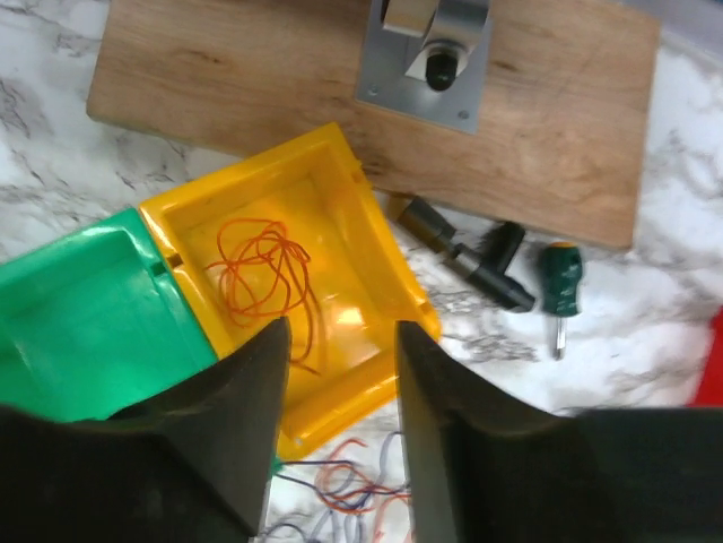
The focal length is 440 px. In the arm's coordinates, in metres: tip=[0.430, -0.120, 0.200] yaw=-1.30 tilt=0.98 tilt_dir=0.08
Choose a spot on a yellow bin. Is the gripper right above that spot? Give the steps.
Yellow bin: pixel (307, 186)
Going straight down, the gripper lands at: (288, 322)
Error right in the image ≈ 0.012 m
Error up in the image ≈ 0.098 m
Image right, in the arm's axes = (cos(yaw), sin(yaw)) = (cos(-1.30), sin(-1.30)) = (0.267, -0.964)
Image up, in the arm's axes = (-sin(yaw), cos(yaw)) = (0.964, 0.267)
Move = error right × image right + error up × image up = 0.012 × (0.267, -0.964) + 0.098 × (0.964, 0.267) = (0.098, 0.015) m
New position = tip + move = (0.430, -0.120) + (0.098, 0.015) = (0.528, -0.105) m
Distance to move = √(0.098² + 0.015²) = 0.099 m
Lined up (within 0.02 m)? 0.099 ≥ 0.02, so no
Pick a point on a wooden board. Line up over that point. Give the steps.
Wooden board: pixel (232, 76)
Going straight down, the gripper lands at: (288, 322)
Error right in the image ≈ -0.043 m
Error up in the image ≈ 0.170 m
Image right, in the arm's axes = (cos(yaw), sin(yaw)) = (cos(-1.30), sin(-1.30)) = (0.267, -0.964)
Image up, in the arm's axes = (-sin(yaw), cos(yaw)) = (0.964, 0.267)
Move = error right × image right + error up × image up = -0.043 × (0.267, -0.964) + 0.170 × (0.964, 0.267) = (0.152, 0.087) m
New position = tip + move = (0.430, -0.120) + (0.152, 0.087) = (0.582, -0.033) m
Distance to move = √(0.152² + 0.087²) = 0.175 m
Already lined up (within 0.02 m)? 0.175 ≥ 0.02, so no
